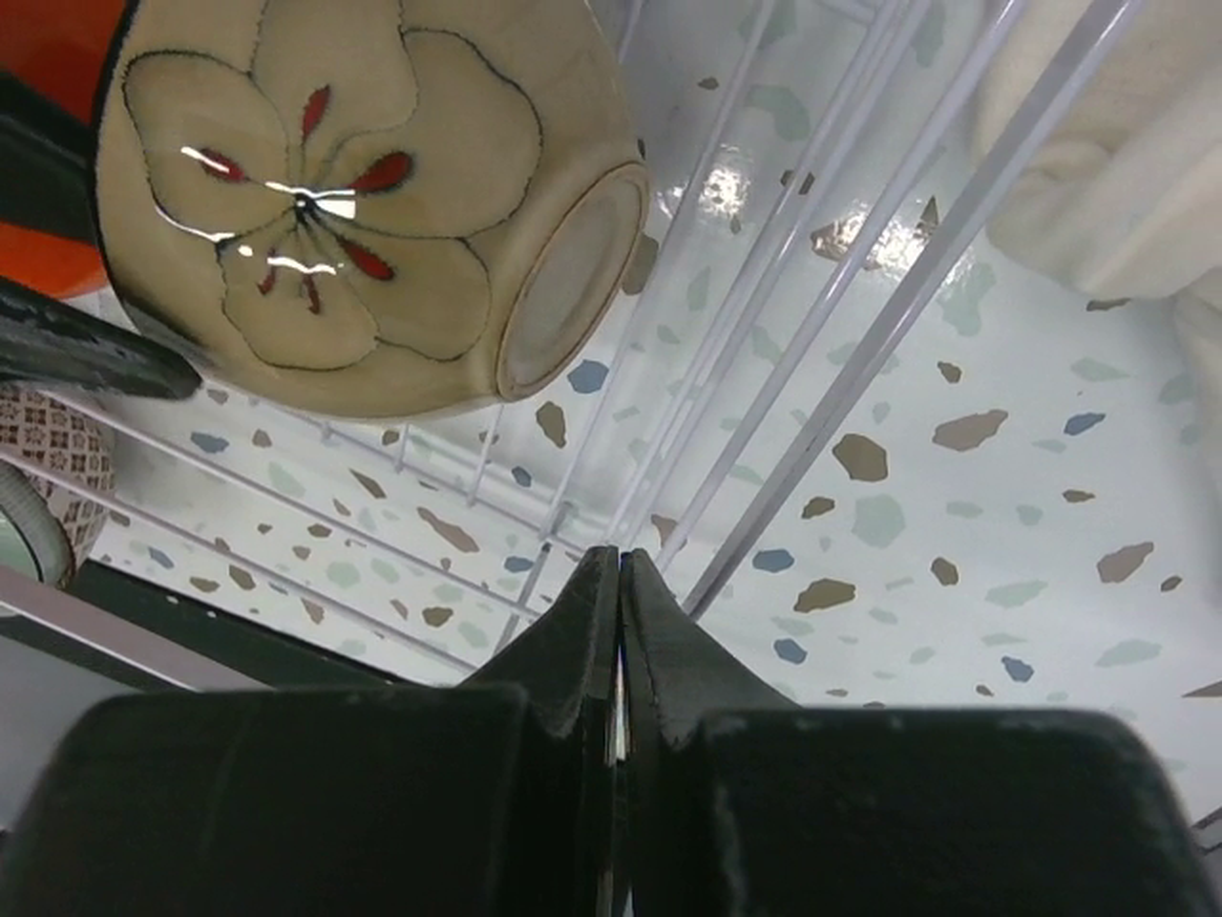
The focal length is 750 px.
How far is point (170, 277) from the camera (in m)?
0.12
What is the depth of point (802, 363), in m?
0.24
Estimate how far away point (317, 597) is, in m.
0.37
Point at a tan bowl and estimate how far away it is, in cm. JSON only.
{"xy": [379, 201], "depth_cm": 11.3}
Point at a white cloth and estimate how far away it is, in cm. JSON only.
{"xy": [1114, 211], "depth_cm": 13.8}
